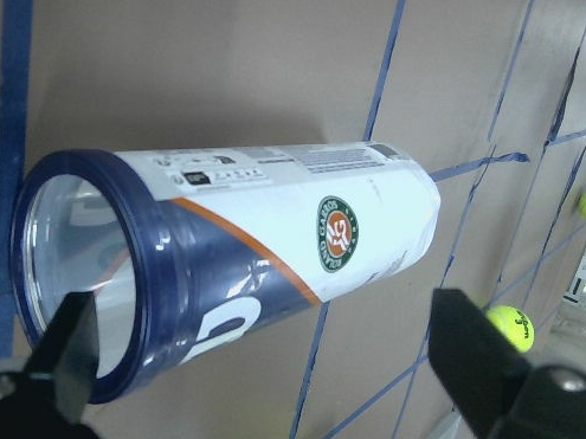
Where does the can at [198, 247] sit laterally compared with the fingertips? left 0.7 inches
